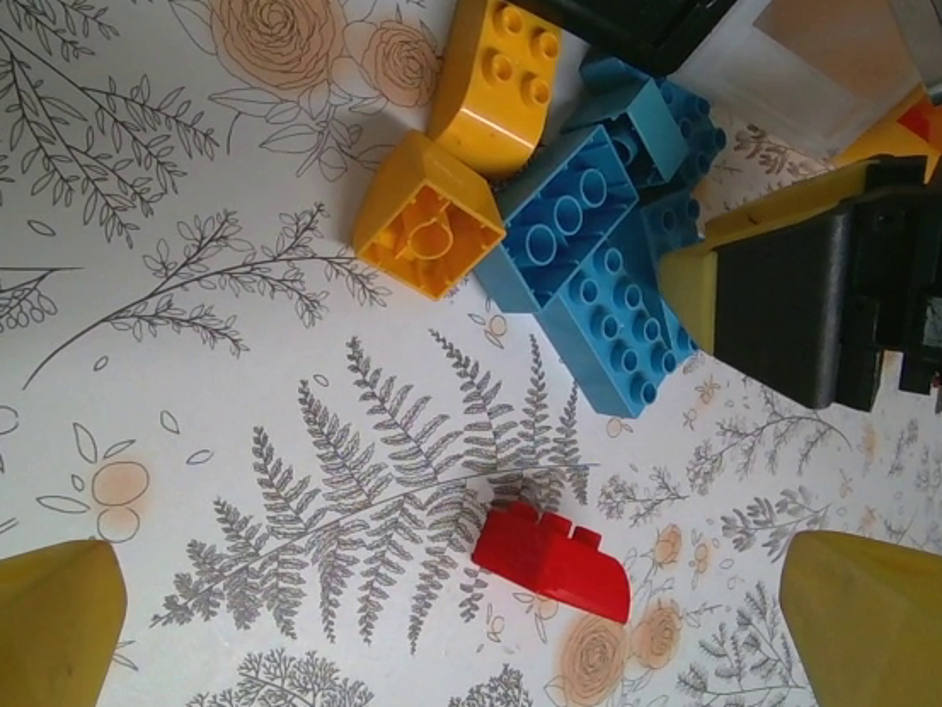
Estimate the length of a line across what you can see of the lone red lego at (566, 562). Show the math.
Real size ≈ 5.3 cm
Opposite edges: (483, 528), (630, 588)
Apparent size = √((630 - 483)² + (588 - 528)²) = 159 px
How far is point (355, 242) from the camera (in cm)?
19.1
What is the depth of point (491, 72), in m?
0.198
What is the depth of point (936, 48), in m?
0.177
